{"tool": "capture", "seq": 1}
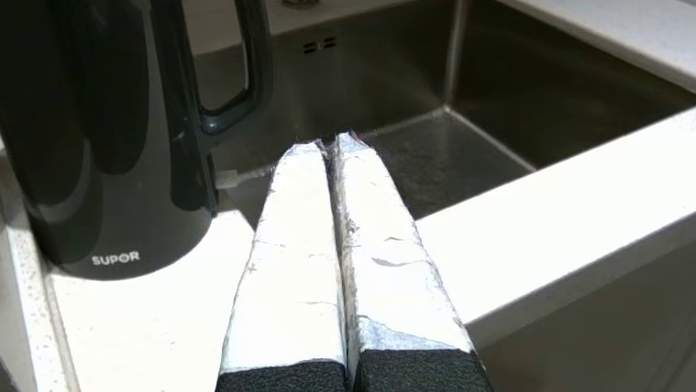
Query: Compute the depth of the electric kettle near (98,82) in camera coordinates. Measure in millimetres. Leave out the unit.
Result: 324
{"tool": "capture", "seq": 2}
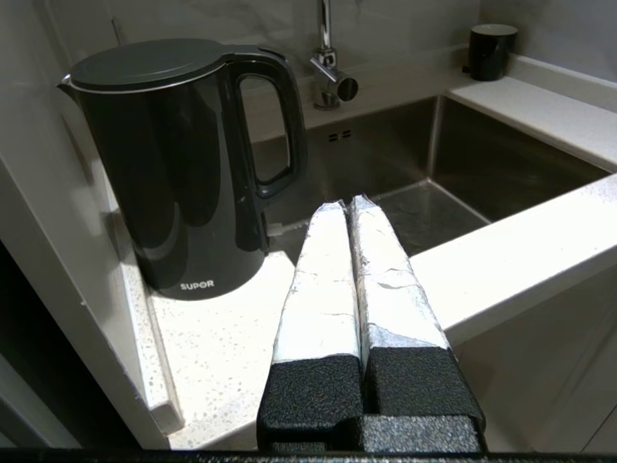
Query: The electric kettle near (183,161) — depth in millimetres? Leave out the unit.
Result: 339
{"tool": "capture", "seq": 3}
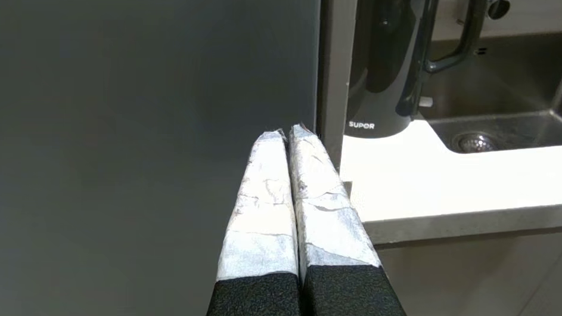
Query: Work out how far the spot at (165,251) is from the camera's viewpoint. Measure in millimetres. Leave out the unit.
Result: 313
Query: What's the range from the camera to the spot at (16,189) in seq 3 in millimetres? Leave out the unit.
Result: 252
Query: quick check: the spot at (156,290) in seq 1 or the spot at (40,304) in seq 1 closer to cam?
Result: spot at (40,304) in seq 1
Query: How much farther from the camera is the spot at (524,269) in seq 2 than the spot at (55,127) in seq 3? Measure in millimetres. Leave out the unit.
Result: 214
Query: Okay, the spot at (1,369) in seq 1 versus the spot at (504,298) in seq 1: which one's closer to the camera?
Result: spot at (1,369) in seq 1
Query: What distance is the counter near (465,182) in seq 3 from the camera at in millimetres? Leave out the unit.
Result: 474
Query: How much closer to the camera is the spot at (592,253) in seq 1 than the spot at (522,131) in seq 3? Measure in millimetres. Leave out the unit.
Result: 469
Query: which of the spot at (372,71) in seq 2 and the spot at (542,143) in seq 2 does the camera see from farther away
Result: spot at (372,71) in seq 2
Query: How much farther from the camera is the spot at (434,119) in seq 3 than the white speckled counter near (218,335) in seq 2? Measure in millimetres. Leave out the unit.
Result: 560
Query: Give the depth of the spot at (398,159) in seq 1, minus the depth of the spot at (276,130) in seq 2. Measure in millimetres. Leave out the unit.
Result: 143
